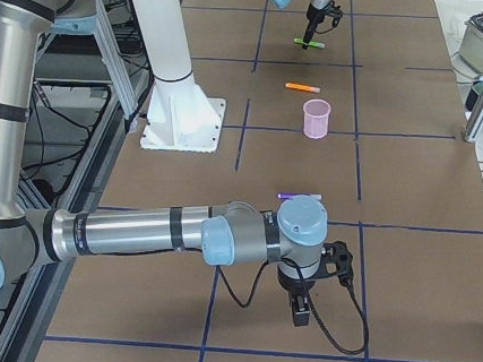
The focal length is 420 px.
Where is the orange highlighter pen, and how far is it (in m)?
(290, 85), 1.612 m
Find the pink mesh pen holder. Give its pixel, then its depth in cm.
(316, 120), 141.7 cm
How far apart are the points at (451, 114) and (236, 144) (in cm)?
78.9
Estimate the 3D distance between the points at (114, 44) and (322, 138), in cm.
71.3
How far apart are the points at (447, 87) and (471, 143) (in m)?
0.332
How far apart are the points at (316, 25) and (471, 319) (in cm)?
123.2
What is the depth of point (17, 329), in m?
1.849
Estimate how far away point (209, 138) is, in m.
1.430
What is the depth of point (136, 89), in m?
1.391
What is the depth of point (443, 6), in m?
2.174
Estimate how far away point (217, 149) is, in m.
1.413
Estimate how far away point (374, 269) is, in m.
1.150
